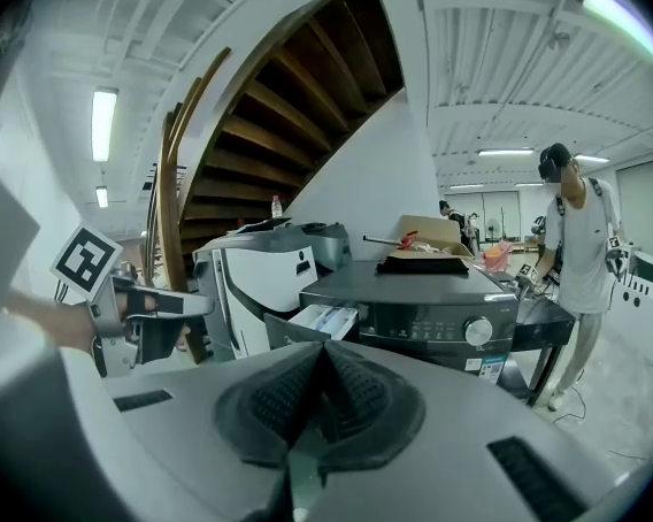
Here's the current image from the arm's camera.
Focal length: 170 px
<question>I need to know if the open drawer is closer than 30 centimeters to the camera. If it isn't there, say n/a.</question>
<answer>No.</answer>
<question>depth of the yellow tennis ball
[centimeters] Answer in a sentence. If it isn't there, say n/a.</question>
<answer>n/a</answer>
